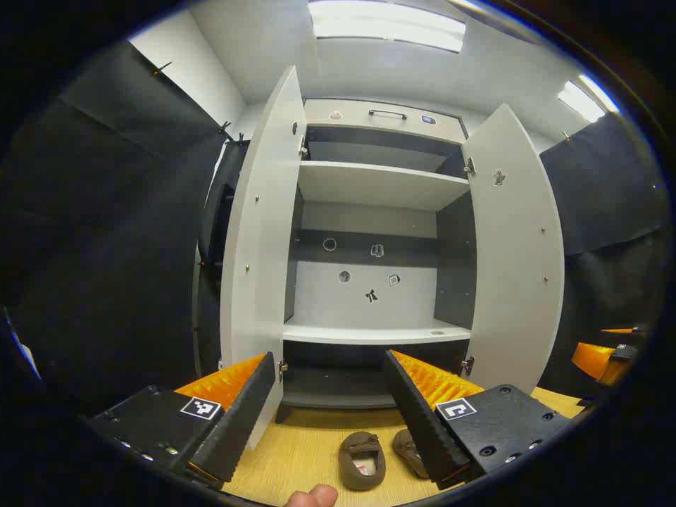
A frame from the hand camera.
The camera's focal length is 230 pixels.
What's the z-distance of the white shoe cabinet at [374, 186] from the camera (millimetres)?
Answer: roughly 622 millimetres
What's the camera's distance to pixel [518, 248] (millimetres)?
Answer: roughly 331 millimetres
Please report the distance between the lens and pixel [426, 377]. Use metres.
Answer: roughly 0.099 metres
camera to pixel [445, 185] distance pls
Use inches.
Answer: roughly 21.8 inches
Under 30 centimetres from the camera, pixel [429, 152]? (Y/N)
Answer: N
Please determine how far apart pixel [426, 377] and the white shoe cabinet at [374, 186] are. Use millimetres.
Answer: roughly 604 millimetres
